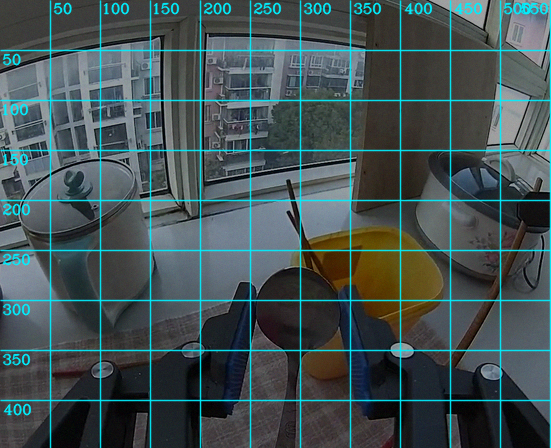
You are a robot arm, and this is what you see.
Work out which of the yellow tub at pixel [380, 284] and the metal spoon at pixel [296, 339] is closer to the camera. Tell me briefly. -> Should be the metal spoon.
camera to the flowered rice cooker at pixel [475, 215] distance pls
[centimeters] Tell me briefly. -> Roughly 39.8 centimetres.
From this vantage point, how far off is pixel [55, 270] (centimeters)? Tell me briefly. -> 28.5 centimetres from the camera.
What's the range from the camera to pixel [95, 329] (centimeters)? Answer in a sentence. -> Pixel [95, 329] sits about 29.8 centimetres away.
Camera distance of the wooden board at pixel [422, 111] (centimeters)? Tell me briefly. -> 56.1 centimetres, roughly.
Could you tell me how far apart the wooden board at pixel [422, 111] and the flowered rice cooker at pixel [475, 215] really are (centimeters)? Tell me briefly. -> About 27.9 centimetres.
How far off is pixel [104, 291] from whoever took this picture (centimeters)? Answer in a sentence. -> It's roughly 31.6 centimetres from the lens.
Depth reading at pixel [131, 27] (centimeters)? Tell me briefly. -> Depth: 32.4 centimetres.
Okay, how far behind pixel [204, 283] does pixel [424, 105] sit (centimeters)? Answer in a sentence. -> The gap is 12.9 centimetres.
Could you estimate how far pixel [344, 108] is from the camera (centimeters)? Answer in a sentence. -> The camera is 62.9 centimetres from pixel [344, 108].
